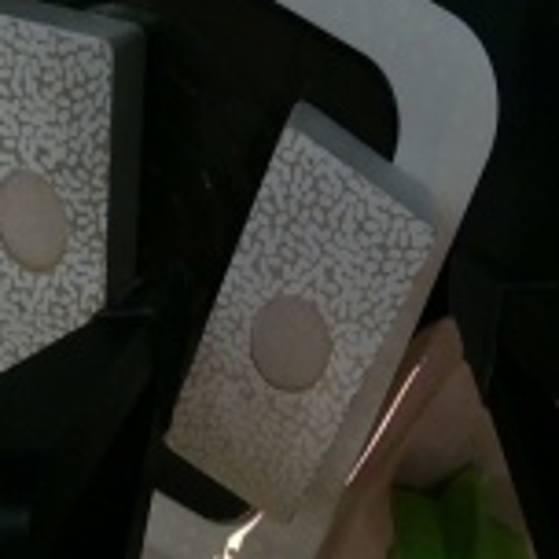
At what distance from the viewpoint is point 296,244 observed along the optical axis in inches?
4.93

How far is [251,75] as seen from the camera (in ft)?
0.45

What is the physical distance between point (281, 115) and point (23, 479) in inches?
3.48

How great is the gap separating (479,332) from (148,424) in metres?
0.07

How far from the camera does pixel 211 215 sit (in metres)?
0.15

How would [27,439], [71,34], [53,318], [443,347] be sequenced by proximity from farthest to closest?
[443,347]
[53,318]
[71,34]
[27,439]

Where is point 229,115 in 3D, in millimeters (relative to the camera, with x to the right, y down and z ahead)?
(-12, -31, 142)

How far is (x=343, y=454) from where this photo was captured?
16.5cm

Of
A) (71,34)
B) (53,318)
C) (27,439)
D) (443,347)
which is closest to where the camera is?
(27,439)

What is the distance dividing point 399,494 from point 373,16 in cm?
12.3

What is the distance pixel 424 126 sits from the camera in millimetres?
134

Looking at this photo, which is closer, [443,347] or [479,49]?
[479,49]

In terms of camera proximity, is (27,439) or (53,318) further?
(53,318)

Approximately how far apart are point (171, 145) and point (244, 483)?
6.6 centimetres

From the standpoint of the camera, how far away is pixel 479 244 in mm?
171

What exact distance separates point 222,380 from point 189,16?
0.07m

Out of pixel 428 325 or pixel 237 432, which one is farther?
pixel 428 325

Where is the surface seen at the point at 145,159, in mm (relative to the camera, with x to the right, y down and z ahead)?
(-35, -23, 149)

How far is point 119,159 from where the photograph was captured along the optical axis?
0.434 feet

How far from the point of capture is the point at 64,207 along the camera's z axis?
0.13m

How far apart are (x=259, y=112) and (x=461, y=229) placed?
0.07m

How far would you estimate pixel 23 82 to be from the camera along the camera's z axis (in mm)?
123

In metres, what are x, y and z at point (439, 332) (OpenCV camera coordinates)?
(0.048, 0.012, 0.173)
